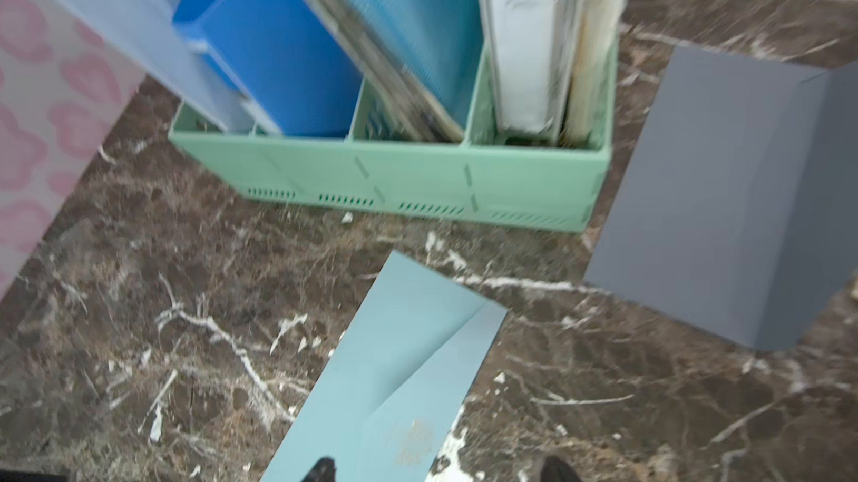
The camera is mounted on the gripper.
From the wrist camera's view, which side of the grey envelope faces toward the gripper: left or right?
=> left
If you read the photo like a line of Hebrew text, does the grey envelope come before or after the middle?
=> before
